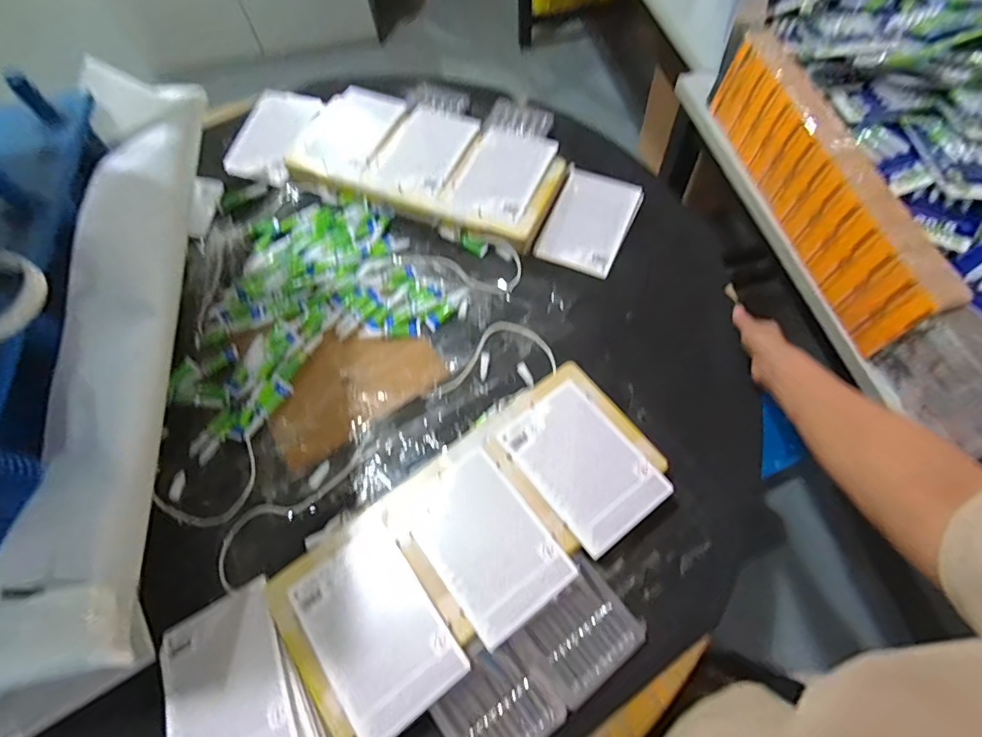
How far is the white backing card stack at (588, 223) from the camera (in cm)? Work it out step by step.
Edges: (610, 177), (568, 268)
Real size ≈ 15.2 cm
Size in pixels = √((610 − 568)² + (268 − 177)²) = 100 px
Focal length ≈ 490 px
Depth = focal length × real size / size in pixels = 490 × 15.2 / 100 = 74.5 cm
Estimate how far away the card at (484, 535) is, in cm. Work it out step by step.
Edges: (431, 485), (534, 615)
Real size ≈ 17.5 cm
Size in pixels = √((534 − 431)² + (615 − 485)²) = 166 px
Depth = focal length × real size / size in pixels = 490 × 17.5 / 166 = 51.7 cm
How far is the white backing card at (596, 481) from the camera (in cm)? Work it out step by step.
Edges: (532, 407), (636, 525)
Real size ≈ 17.7 cm
Size in pixels = √((636 − 532)² + (525 − 407)²) = 157 px
Depth = focal length × real size / size in pixels = 490 × 17.7 / 157 = 55.2 cm
